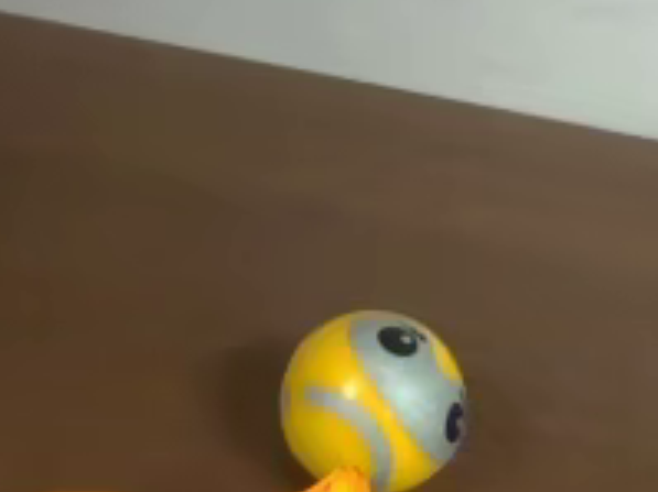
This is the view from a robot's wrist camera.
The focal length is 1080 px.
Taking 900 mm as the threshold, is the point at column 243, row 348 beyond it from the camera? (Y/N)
N
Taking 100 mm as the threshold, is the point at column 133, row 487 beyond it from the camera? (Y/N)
Y
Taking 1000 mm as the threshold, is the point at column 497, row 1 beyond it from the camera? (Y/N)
N
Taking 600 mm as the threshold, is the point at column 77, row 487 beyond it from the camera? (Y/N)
N
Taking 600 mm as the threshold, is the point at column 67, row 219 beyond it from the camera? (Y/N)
N
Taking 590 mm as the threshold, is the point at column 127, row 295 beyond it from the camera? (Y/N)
N
